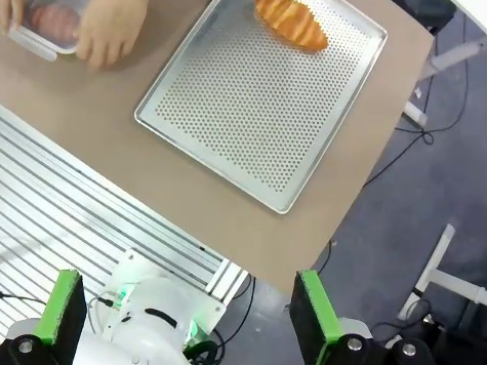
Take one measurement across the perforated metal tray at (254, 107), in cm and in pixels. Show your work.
Real span ~ 30.6 cm
Edges: (192, 29), (339, 125)
Span in pixels = sqrt((339 - 192)**2 + (125 - 29)**2) = 176 px
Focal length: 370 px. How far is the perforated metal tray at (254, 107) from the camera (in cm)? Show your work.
Depth = focal length * real span / span in pixels = 370 * 30.6 / 176 = 64.3 cm
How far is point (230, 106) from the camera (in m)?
0.623
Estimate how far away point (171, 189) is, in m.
0.624
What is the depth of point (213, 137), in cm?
62.2
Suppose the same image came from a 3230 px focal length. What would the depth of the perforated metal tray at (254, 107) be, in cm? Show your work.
Depth = focal length * real span / span in pixels = 3230 * 30.6 / 176 = 561.6 cm
